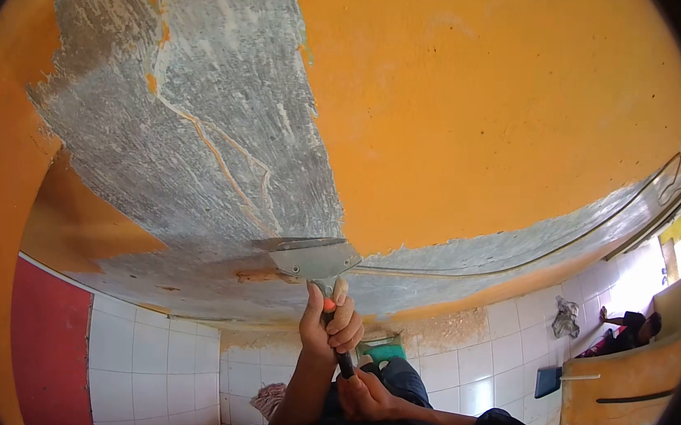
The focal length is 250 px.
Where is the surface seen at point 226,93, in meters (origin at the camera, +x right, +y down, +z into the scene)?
(-0.060, -0.064, 0.114)

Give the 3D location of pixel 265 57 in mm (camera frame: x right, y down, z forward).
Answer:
(-35, -75, 101)

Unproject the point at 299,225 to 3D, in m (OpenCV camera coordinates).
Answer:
(-0.043, 0.014, 0.261)

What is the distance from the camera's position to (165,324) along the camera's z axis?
1.155 m

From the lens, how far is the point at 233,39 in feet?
0.289

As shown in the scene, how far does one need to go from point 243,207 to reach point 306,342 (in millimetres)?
188

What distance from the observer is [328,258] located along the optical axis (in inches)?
11.46

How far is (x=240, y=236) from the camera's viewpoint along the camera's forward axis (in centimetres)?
26.9

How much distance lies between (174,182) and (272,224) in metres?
0.109

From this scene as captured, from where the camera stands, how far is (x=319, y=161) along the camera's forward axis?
0.177 meters

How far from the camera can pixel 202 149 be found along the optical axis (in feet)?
0.481

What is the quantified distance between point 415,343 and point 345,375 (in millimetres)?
1633

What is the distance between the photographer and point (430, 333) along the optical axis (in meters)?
1.682

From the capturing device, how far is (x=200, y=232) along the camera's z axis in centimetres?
25.6

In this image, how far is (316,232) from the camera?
27.9cm
